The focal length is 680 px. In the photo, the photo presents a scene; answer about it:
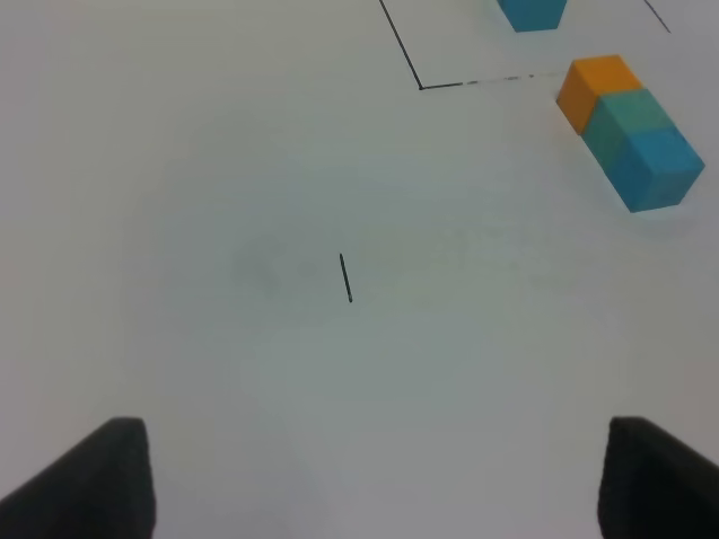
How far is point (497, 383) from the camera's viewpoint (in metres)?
0.399

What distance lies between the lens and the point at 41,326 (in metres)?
0.401

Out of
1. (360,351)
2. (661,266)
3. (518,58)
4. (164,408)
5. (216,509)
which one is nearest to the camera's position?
(216,509)

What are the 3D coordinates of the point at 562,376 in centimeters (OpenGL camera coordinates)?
(11.9, -6.3, -40.5)

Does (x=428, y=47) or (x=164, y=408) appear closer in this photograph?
(x=164, y=408)

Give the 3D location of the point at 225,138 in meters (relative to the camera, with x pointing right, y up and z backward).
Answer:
(-0.097, 0.095, -0.498)

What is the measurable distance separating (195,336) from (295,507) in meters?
0.116

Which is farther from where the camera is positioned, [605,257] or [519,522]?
[605,257]

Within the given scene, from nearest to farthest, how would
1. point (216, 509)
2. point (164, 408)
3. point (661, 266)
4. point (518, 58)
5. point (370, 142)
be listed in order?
point (216, 509), point (164, 408), point (661, 266), point (370, 142), point (518, 58)

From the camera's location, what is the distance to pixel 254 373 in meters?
0.393

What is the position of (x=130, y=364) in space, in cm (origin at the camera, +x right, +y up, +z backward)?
(-13.0, -5.4, -39.1)

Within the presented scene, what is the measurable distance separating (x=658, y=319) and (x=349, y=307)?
0.634ft

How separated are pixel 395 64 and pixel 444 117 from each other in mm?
69

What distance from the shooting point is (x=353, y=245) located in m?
0.451

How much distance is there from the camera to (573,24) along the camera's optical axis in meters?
0.604

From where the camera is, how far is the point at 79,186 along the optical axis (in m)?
0.464

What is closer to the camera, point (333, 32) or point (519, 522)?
point (519, 522)

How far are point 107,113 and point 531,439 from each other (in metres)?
0.369

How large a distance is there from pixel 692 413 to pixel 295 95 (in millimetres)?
349

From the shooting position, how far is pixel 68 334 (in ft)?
1.311

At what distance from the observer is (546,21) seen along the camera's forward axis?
585mm

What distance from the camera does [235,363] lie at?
1.299 feet

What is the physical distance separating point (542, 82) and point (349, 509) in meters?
0.373
